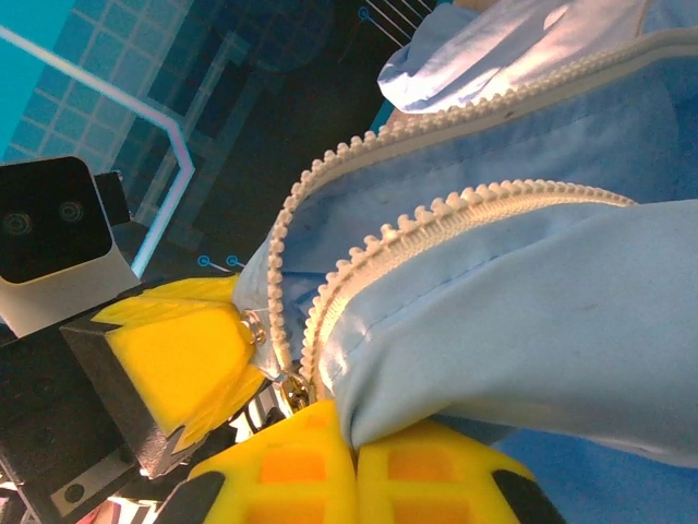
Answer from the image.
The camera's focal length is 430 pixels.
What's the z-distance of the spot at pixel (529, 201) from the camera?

9.1 centimeters

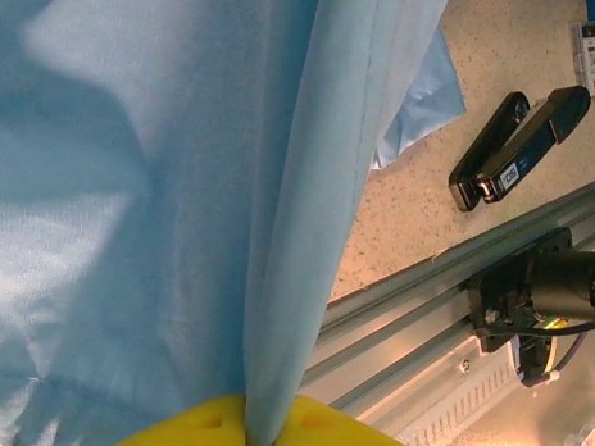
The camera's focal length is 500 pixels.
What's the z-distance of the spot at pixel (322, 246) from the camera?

8.4 centimeters

